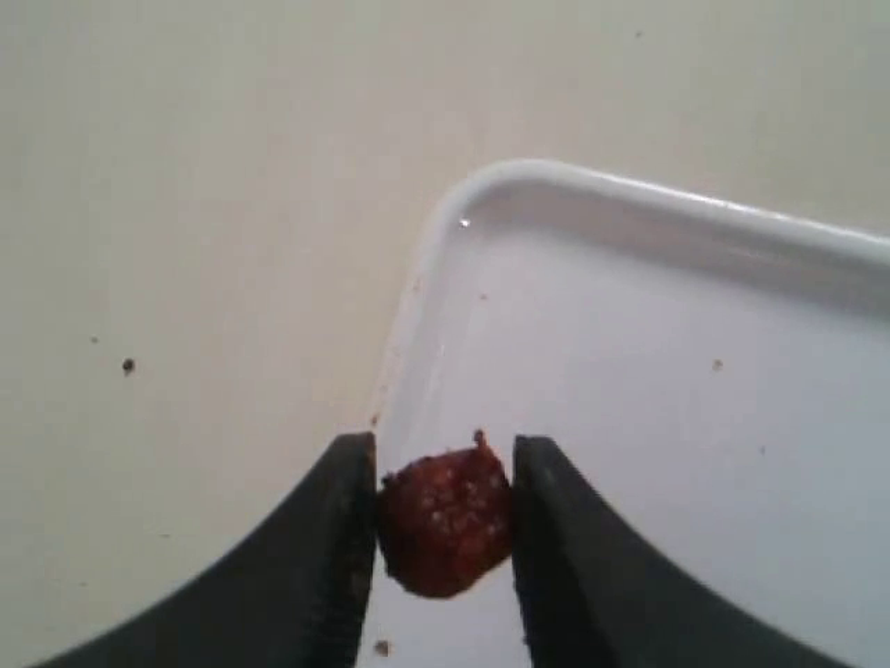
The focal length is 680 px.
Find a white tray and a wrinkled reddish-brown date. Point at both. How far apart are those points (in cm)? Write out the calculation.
White tray: pixel (693, 341), depth ≈ 18.6 cm
Wrinkled reddish-brown date: pixel (442, 508), depth ≈ 11.1 cm
Gap across the image ≈ 7.2 cm
Depth gap = 18.6 - 11.1 = 7.5 cm
Distance = sqrt(gap across the image^2 + depth gap^2) = sqrt(7.2^2 + 7.5^2) = 10.4 cm
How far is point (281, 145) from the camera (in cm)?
23.0
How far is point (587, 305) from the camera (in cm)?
19.5
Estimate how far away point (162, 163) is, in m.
0.242
